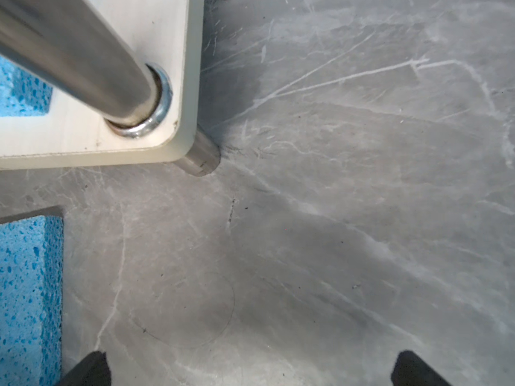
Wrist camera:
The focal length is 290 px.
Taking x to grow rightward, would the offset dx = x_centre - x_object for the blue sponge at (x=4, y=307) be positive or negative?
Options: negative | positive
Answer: positive
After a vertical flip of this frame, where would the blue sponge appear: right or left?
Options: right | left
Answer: left
